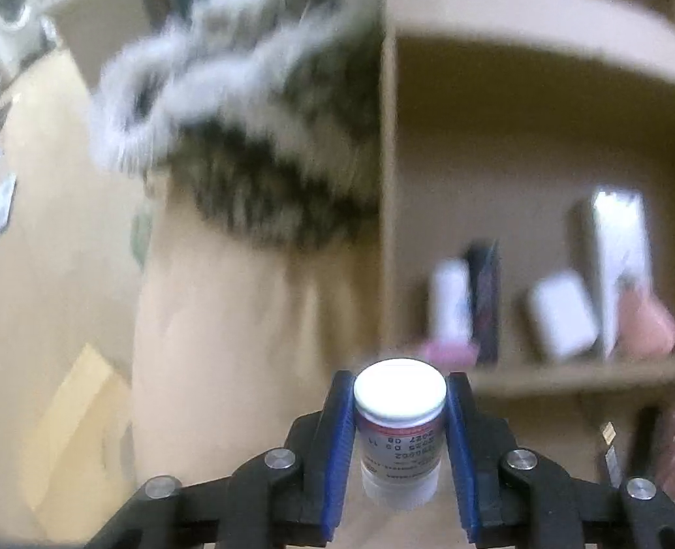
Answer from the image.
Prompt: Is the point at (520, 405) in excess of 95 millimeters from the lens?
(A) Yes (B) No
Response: (A)

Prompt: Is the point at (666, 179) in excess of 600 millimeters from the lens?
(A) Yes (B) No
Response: (B)

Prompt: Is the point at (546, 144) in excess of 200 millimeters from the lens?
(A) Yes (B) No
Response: (A)

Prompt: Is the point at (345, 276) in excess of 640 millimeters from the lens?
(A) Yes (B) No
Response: (B)

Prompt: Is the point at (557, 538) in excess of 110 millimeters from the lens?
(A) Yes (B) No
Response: (B)

